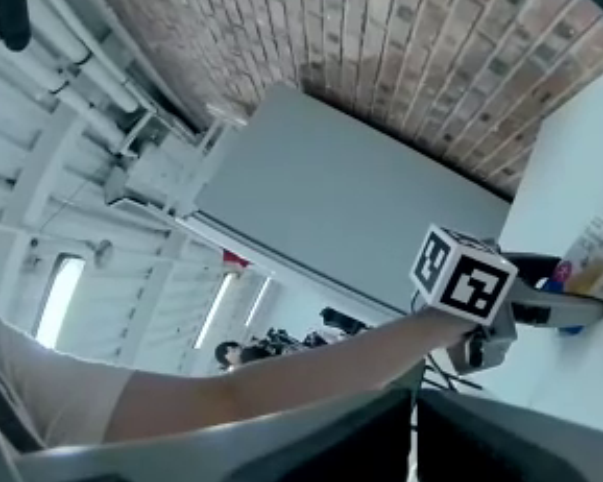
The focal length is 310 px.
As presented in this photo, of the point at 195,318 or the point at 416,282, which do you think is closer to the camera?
the point at 416,282

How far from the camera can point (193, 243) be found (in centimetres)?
422.2

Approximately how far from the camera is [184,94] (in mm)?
1985

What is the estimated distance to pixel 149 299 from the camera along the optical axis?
3.624m

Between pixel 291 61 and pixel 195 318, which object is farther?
pixel 195 318

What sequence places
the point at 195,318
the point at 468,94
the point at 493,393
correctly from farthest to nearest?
the point at 195,318 → the point at 468,94 → the point at 493,393

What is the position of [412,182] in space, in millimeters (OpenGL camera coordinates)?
(335, 186, -932)

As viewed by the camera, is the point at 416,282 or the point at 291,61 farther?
the point at 291,61

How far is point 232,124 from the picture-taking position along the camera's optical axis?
1.648 m

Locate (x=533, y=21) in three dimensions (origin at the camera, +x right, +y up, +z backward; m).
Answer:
(0.374, 0.404, -0.386)

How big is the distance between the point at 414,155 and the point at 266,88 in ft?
2.347

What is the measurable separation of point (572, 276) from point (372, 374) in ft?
0.837

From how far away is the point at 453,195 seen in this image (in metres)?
0.912

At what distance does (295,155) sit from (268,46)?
387mm

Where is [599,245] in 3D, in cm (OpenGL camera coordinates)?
(31.6, -0.5, -23.8)

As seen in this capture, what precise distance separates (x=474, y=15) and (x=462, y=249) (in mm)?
520

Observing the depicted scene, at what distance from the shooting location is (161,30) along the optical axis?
127.3 cm

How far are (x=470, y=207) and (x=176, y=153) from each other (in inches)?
87.91

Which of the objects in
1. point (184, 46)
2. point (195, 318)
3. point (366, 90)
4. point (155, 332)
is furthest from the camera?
point (195, 318)

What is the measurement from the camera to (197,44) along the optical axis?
123.7 cm

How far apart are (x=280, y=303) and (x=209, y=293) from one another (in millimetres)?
1116

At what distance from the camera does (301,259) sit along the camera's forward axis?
0.935 m

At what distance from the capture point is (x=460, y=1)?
451mm
